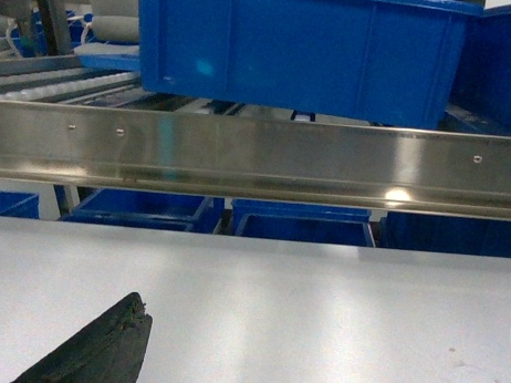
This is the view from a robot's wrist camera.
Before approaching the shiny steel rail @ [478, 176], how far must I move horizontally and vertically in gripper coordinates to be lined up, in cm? Shift 19 cm right and 15 cm down.
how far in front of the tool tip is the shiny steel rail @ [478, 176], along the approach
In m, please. About 0.38 m.
